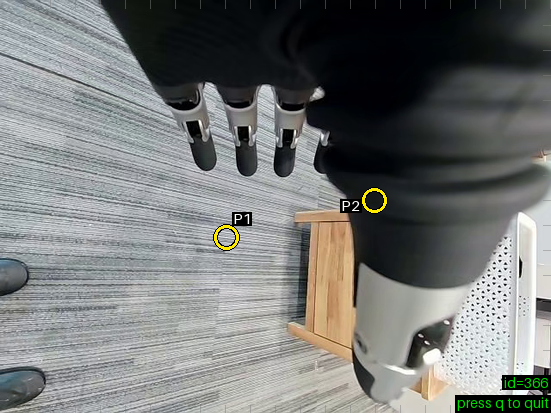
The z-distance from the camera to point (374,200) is 2.4 inches.
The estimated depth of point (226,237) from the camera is 29.5 inches.
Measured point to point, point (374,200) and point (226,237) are 28.0 inches apart.
